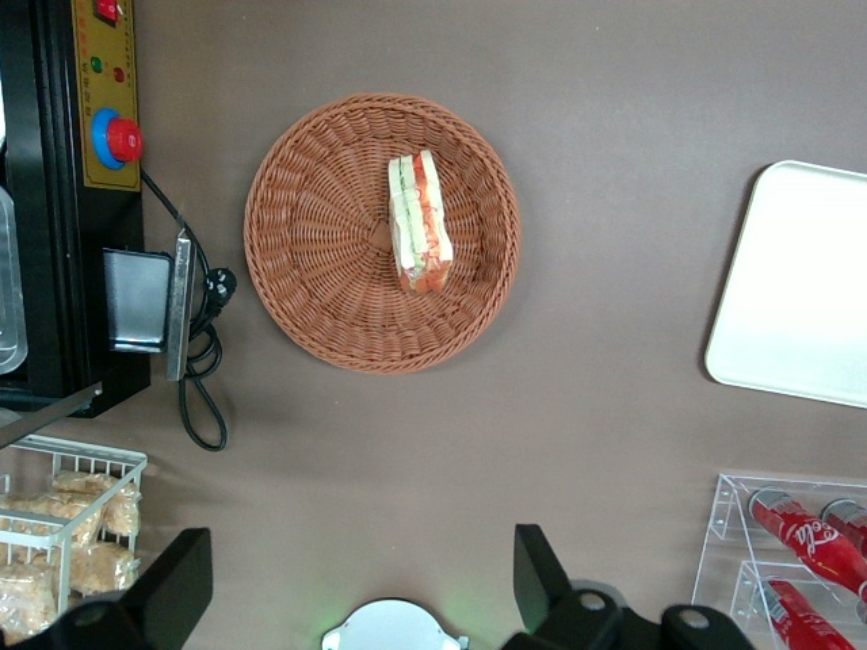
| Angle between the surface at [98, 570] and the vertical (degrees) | 76 |
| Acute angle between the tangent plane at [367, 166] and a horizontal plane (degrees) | 0 |
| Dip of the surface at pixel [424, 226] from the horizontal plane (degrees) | 29 |
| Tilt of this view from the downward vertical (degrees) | 11 |
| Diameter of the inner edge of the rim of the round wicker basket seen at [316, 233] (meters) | 0.271 |
